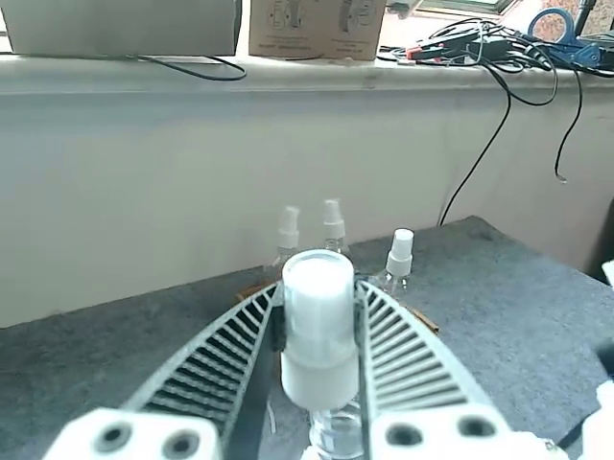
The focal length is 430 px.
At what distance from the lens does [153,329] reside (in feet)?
1.567

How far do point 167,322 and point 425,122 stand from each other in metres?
0.454

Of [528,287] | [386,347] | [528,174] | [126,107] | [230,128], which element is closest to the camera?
[386,347]

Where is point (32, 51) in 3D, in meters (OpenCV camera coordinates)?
(-0.225, -0.146, 0.355)

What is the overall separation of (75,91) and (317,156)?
0.958ft

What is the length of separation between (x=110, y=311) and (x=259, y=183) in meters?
0.231

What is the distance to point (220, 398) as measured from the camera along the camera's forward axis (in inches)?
3.59

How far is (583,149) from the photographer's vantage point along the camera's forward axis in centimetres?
89.1

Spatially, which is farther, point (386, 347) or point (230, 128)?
point (230, 128)

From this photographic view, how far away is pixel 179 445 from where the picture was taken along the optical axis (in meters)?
0.076

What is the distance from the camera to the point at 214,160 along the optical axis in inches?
19.96

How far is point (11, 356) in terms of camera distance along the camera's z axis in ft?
1.405

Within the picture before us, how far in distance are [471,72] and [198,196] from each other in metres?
0.409

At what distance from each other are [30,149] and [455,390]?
0.447m

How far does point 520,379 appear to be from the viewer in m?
0.436

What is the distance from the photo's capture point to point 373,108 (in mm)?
590

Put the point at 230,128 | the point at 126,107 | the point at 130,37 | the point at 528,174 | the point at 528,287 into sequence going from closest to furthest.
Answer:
the point at 130,37
the point at 126,107
the point at 230,128
the point at 528,287
the point at 528,174

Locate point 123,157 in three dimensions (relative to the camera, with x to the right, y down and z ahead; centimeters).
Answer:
(-19.2, -7.5, 45.6)

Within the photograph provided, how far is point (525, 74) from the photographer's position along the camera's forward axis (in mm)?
653

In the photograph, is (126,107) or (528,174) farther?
(528,174)

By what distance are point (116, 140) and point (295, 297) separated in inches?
15.25

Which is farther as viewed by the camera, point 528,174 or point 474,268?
point 528,174

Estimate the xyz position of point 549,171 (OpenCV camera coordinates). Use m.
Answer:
(0.481, -0.116, 0.861)
